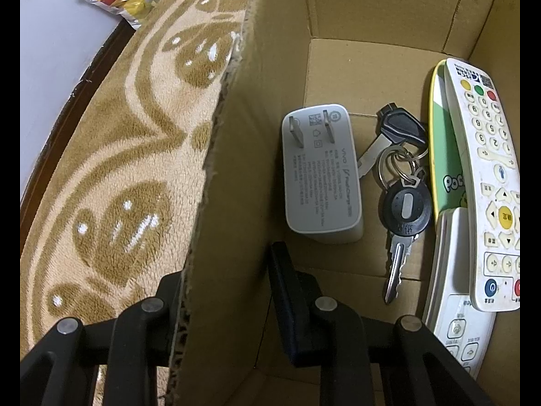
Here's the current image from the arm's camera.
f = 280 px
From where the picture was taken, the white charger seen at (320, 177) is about 106 millimeters away.
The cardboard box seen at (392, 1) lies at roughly 140 millimeters from the camera.
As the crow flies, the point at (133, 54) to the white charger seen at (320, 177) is 307 millimeters.
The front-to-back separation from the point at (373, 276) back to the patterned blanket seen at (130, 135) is 85 millimeters.
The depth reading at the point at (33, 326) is 196 millimeters.
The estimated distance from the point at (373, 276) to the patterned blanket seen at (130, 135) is 229 millimeters.
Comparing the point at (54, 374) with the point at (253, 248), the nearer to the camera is the point at (54, 374).
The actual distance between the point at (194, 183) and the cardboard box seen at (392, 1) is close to 190 millimeters.
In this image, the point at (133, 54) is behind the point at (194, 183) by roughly 84 millimeters.
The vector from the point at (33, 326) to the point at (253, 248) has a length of 276 millimeters.
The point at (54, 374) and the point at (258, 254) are 83 millimeters apart.
